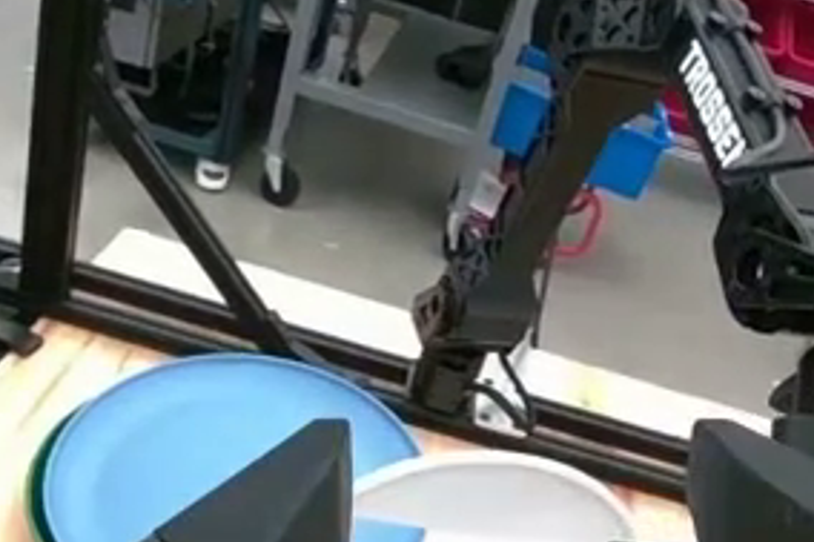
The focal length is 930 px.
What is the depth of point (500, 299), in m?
0.728
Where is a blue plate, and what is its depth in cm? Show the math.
Pixel: (173, 431)
Opposite edges: (41, 498), (354, 387)
Apparent size = √((354 - 41)² + (498 - 387)²) = 332 px
True size ≈ 25.0 cm
Depth = focal length × true size / apparent size = 930 × 25.0 / 332 = 70.0 cm
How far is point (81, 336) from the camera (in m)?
0.808
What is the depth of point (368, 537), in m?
0.640
